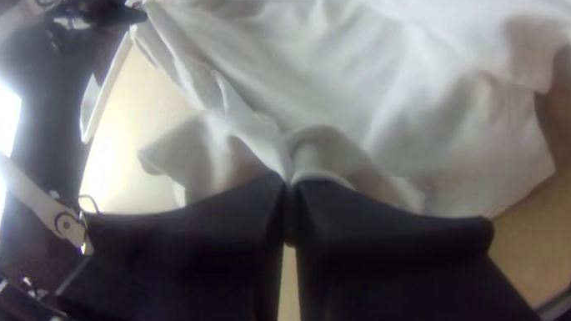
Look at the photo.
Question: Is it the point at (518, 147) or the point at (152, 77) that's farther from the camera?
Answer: The point at (152, 77)

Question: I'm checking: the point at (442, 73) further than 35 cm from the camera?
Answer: No

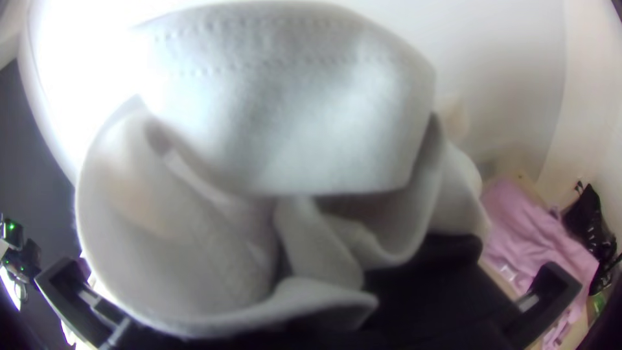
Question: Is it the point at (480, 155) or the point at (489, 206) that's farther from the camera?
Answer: The point at (480, 155)

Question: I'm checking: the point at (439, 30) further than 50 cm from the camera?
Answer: No

